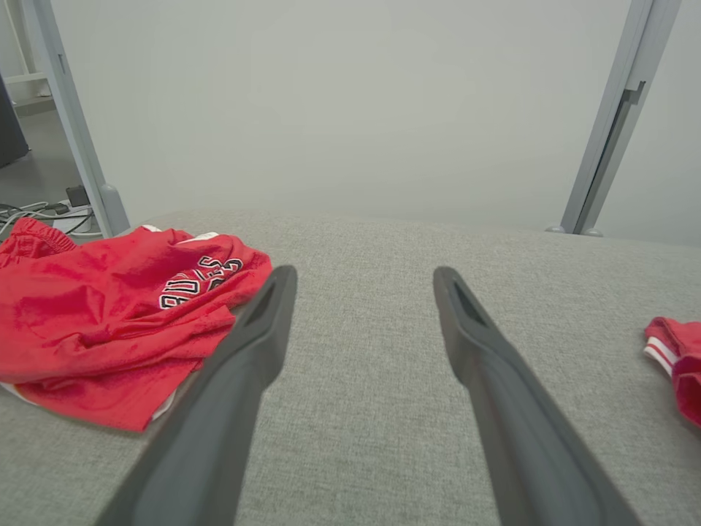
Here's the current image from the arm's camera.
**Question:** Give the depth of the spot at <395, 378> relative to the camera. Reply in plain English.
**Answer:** Roughly 8.4 in.

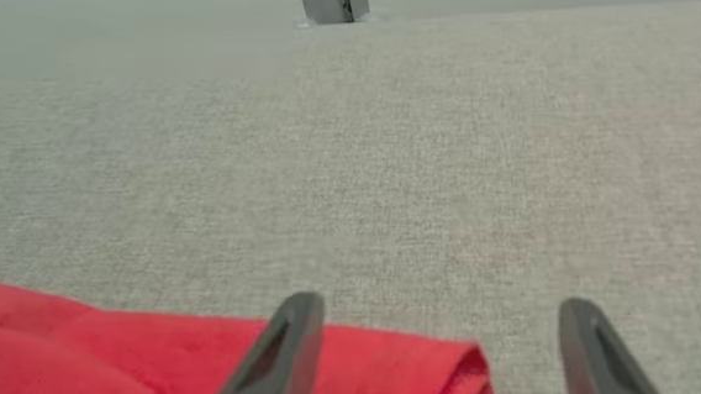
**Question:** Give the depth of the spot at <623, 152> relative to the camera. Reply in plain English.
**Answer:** Roughly 7.6 in.

